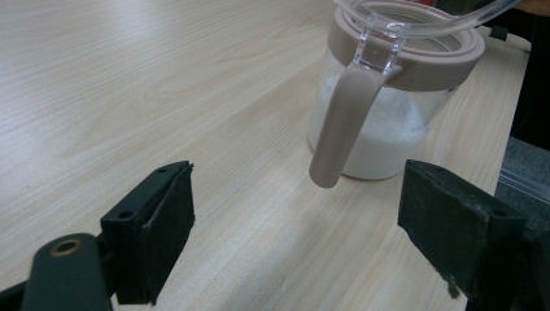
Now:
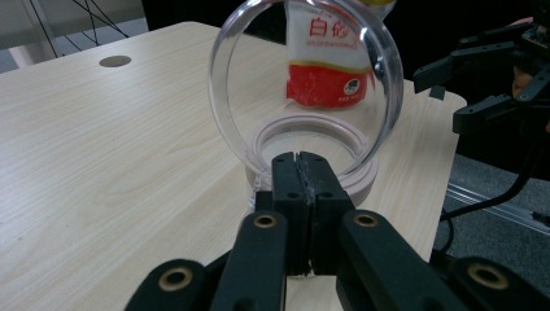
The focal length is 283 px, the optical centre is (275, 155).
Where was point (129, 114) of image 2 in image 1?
[171, 27]
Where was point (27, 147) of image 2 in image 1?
[72, 46]
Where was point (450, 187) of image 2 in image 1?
hidden
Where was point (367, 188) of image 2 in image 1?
[472, 64]
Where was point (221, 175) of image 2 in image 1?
[273, 87]
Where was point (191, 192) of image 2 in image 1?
[243, 98]
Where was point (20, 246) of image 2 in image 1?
[76, 129]
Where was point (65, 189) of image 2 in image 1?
[114, 85]
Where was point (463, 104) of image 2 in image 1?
[528, 46]
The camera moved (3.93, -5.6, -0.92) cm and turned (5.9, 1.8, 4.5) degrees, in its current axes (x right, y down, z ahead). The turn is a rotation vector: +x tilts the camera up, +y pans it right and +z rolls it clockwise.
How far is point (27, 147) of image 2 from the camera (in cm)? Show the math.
In image 1: (72, 46)
Lens distortion: small
Corrected for the turn = (72, 46) rotated by (-5.9, -1.8, -4.5) degrees = (58, 92)
Disparity in y = 92 - 147 = -55 px
Pixels from centre = 92 - 155 = -63 px
Depth = (focal length * move down - pixels from centre * move ahead) / disparity = (283 * (-5.6) - (-63) * (-0.92)) / (-55) = (-1584.8 - 57.96) / (-55) = -1642.76 / (-55) = 29.9 cm
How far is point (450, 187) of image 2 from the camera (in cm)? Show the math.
In image 1: hidden, so can't triangulate
Depth by eye: about 102.0 cm
